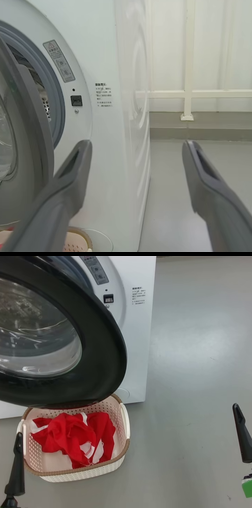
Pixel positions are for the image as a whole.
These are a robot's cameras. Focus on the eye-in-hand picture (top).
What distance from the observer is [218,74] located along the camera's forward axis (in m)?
1.170

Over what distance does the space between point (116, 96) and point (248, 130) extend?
920mm

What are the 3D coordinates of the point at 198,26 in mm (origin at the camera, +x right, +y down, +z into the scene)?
(354, -490, 1085)

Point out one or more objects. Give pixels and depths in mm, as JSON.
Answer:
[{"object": "white washing machine", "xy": [106, 35], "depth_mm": 360}]

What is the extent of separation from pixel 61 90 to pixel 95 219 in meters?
0.296

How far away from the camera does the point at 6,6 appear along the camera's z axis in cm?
38.0

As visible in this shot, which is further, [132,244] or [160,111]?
[160,111]

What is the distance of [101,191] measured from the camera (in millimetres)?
494

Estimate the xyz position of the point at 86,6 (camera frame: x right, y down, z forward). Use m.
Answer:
(-0.062, -0.188, 0.348)

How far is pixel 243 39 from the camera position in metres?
1.082

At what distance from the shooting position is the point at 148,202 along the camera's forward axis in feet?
2.571

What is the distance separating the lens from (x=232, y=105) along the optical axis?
1.259 meters

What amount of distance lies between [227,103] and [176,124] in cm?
33.7

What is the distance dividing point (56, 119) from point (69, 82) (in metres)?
0.084

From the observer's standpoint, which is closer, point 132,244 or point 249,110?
point 132,244

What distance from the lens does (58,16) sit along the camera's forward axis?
1.186 ft

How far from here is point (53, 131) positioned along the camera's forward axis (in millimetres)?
472

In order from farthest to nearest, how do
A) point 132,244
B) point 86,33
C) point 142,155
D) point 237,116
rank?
point 237,116 → point 142,155 → point 132,244 → point 86,33
